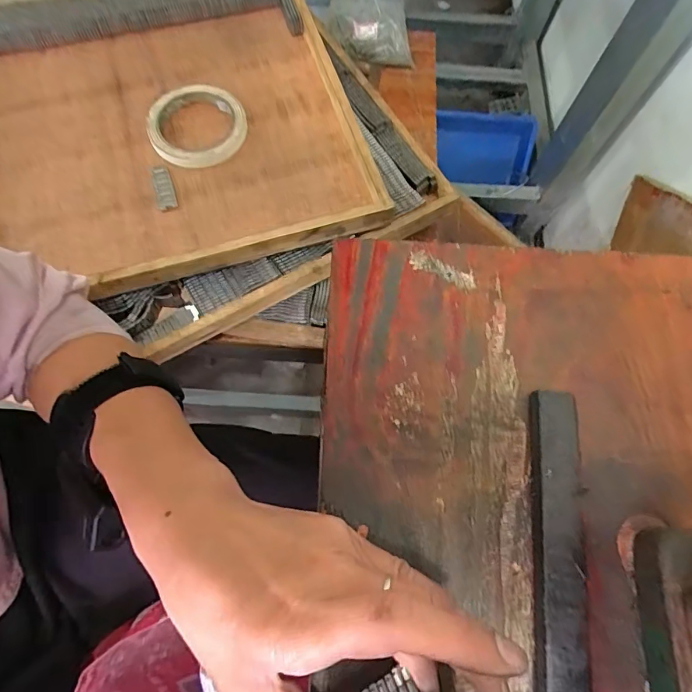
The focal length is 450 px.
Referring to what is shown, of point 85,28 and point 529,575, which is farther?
point 85,28

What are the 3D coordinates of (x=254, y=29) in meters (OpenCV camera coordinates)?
(-0.106, -0.366, 0.525)

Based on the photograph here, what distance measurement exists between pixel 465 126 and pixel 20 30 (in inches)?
34.00

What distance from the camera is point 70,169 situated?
46.4cm

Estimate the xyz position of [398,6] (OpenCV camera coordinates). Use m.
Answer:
(0.068, -0.436, 0.582)

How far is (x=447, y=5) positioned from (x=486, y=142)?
668 millimetres

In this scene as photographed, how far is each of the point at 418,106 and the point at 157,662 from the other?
0.71 m

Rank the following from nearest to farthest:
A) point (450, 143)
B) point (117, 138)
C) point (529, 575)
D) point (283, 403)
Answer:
point (529, 575)
point (117, 138)
point (283, 403)
point (450, 143)

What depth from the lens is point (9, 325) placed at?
25.6 centimetres

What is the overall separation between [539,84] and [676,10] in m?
0.53

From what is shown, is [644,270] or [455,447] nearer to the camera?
[455,447]

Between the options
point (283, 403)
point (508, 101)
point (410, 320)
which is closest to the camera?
point (410, 320)

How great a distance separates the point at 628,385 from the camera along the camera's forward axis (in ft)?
0.83

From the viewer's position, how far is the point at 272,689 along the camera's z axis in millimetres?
173

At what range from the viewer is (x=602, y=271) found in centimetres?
27.3

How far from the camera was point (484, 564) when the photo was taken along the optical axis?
0.22 meters

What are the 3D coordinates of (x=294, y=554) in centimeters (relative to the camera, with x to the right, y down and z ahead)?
(-2.0, 8.1, 17.6)

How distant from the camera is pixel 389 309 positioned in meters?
0.26

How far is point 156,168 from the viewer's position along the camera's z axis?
0.47 metres

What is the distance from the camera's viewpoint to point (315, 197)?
1.526 ft

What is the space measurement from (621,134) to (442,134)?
38.4cm

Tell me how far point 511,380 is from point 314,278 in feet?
0.86

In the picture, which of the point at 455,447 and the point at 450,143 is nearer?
the point at 455,447
